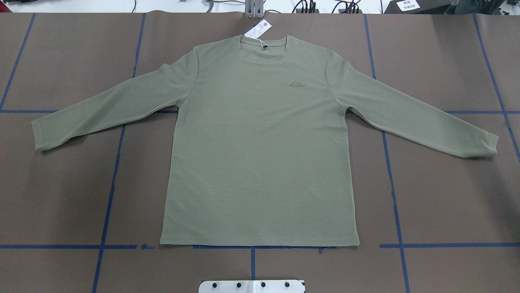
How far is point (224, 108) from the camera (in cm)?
89.8
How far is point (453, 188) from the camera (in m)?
0.821
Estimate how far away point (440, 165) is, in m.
0.844
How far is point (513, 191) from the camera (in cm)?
82.1
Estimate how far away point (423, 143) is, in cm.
86.0
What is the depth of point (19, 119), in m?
0.878
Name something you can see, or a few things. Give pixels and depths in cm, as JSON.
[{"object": "olive green long-sleeve shirt", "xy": [260, 152], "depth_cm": 85.2}, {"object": "aluminium frame post", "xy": [254, 8], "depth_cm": 98.7}, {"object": "black labelled box", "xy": [400, 7], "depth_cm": 110.4}, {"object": "white paper hang tag", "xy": [259, 29], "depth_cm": 101.3}]
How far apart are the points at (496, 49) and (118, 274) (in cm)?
139.3
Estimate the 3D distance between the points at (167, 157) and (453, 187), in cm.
83.8
